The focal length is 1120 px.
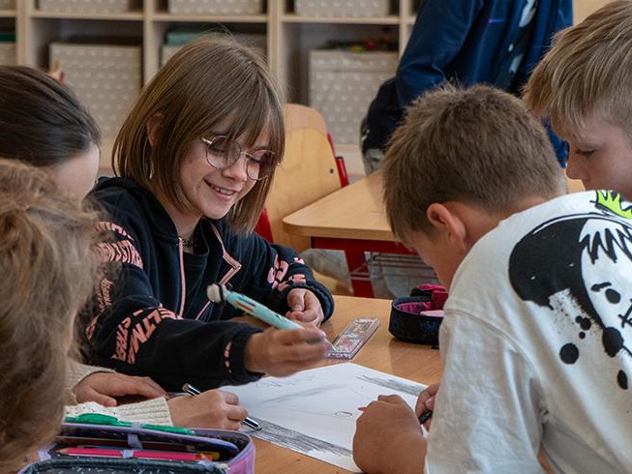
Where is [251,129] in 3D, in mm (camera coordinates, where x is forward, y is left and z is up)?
(1764, 103, 171)

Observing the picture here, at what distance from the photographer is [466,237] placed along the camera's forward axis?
1101mm

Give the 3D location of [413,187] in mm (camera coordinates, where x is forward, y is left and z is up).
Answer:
(1122, -98, 50)

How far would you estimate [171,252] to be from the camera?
176cm

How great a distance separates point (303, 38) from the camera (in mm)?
5399

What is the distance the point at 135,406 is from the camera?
1341 millimetres

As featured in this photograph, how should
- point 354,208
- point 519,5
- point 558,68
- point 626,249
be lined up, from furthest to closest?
point 519,5 → point 354,208 → point 558,68 → point 626,249

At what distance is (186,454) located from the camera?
1140 millimetres

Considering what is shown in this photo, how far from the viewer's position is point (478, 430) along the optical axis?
3.25 feet

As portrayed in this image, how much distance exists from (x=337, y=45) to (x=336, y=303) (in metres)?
3.45

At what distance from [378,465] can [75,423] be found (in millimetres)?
330

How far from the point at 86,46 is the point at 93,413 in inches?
163

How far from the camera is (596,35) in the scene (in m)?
1.66

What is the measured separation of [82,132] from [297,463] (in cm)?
63

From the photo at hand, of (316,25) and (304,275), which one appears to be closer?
(304,275)

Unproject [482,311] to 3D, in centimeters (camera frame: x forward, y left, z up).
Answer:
(99, -15, -7)

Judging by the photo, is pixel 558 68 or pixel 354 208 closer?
pixel 558 68

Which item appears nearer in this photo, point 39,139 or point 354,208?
point 39,139

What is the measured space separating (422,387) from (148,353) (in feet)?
1.22

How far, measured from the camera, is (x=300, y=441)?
1.31 meters

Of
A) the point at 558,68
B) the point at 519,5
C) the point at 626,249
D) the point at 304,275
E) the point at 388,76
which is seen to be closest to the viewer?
the point at 626,249

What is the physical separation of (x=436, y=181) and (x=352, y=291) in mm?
2033

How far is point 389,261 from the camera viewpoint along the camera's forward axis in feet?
9.27
